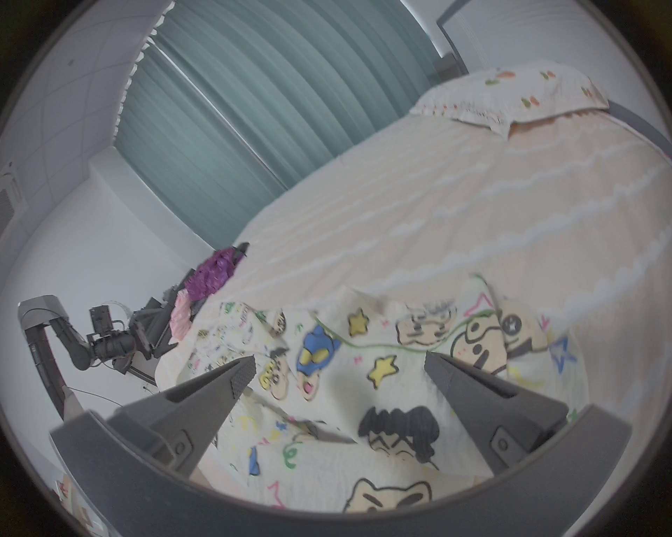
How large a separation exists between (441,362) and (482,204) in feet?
0.607

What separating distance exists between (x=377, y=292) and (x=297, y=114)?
157.0cm

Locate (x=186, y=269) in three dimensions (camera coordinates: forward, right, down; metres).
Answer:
(2.120, -2.111, -0.004)

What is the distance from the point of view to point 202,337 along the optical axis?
35.7 cm

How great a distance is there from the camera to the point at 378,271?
20.1 centimetres

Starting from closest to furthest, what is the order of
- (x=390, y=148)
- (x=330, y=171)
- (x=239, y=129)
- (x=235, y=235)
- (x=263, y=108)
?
(x=390, y=148) < (x=330, y=171) < (x=263, y=108) < (x=239, y=129) < (x=235, y=235)

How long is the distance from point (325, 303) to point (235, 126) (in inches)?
71.59

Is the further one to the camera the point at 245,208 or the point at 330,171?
the point at 245,208

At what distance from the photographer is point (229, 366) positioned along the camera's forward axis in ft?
0.235

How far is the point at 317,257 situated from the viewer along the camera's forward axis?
30.7 centimetres

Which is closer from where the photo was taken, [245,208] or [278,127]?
[278,127]

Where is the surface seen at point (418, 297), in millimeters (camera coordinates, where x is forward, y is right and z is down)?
(151, 73, 25)

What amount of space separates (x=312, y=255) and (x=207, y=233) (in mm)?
2612

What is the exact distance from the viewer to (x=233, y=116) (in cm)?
112.3

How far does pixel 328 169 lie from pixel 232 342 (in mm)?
957

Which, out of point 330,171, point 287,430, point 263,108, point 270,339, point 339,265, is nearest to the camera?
point 287,430

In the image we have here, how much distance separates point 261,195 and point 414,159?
1713 mm

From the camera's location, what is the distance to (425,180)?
0.860 feet

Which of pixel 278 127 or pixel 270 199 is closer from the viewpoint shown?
pixel 278 127

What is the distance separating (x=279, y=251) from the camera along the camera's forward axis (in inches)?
17.97

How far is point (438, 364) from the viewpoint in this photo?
3.11 inches

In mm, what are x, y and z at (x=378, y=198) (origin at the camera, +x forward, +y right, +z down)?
(317, 80, -130)

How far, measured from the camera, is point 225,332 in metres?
0.308
